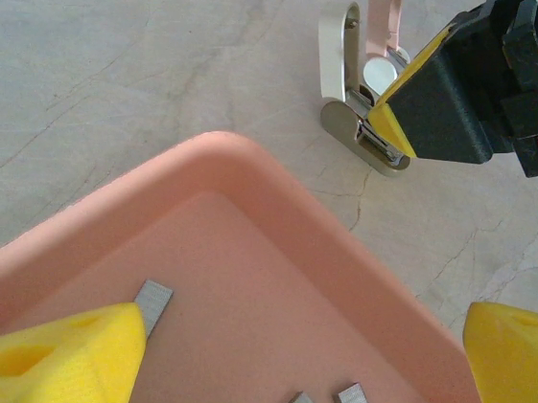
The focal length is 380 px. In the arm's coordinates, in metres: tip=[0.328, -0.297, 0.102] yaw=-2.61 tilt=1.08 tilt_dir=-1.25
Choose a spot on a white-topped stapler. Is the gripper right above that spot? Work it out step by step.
White-topped stapler: at (348, 99)
Where the gripper would land: (235, 366)
Error right in the picture ≈ 0.049 m
Error up in the picture ≈ 0.144 m
Picture right, in the arm's axes = (cos(yaw), sin(yaw)) = (cos(-2.61), sin(-2.61)) = (-0.862, -0.507)
Picture up, in the arm's axes = (-sin(yaw), cos(yaw)) = (0.507, -0.862)
Move = error right × picture right + error up × picture up = 0.049 × (-0.862, -0.507) + 0.144 × (0.507, -0.862) = (0.031, -0.149) m
Goal = tip + move = (0.328, -0.297) + (0.031, -0.149) = (0.359, -0.446) m
Length of the move = √(0.031² + (-0.149)²) = 0.152 m
Lined up (within 0.02 m)? 0.152 ≥ 0.02, so no
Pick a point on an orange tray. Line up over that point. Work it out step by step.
Orange tray: at (284, 308)
Where the gripper would land: (235, 366)
Error right in the picture ≈ 0.021 m
Error up in the picture ≈ 0.025 m
Picture right, in the arm's axes = (cos(yaw), sin(yaw)) = (cos(-2.61), sin(-2.61)) = (-0.862, -0.507)
Picture up, in the arm's axes = (-sin(yaw), cos(yaw)) = (0.507, -0.862)
Move = error right × picture right + error up × picture up = 0.021 × (-0.862, -0.507) + 0.025 × (0.507, -0.862) = (-0.005, -0.032) m
Goal = tip + move = (0.328, -0.297) + (-0.005, -0.032) = (0.323, -0.329) m
Length of the move = √((-0.005)² + (-0.032)²) = 0.032 m
Lined up before the move (within 0.02 m)? 0.032 ≥ 0.02, so no
